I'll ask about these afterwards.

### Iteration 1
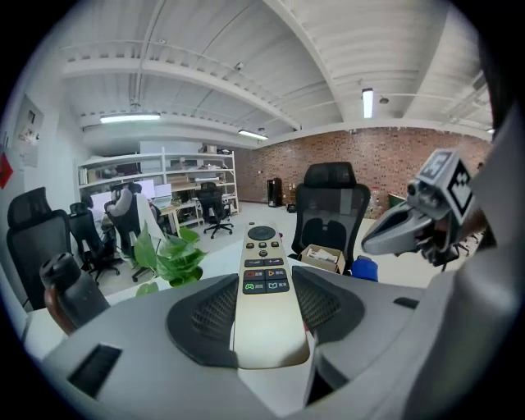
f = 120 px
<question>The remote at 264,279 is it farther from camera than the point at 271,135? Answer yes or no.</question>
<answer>No</answer>
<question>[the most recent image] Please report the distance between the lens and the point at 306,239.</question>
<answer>0.90 metres</answer>
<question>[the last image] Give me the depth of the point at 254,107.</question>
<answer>2.58 metres</answer>

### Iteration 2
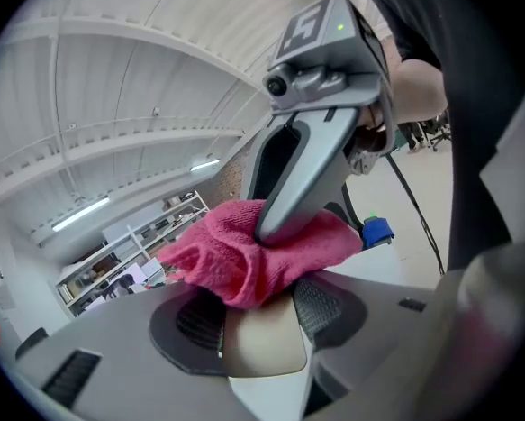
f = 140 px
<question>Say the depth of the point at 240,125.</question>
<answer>3.70 metres</answer>
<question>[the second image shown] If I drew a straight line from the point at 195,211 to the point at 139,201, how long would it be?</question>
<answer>1.55 metres</answer>
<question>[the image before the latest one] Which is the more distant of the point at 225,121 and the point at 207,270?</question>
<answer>The point at 225,121</answer>
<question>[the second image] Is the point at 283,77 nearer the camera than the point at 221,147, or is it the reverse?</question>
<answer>The point at 283,77</answer>
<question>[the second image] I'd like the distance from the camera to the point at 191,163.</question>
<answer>3.78 metres</answer>
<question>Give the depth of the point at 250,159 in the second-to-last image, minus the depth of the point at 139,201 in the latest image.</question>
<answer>2.62 metres</answer>
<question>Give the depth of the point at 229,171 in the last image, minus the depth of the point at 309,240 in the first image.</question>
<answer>4.01 metres</answer>
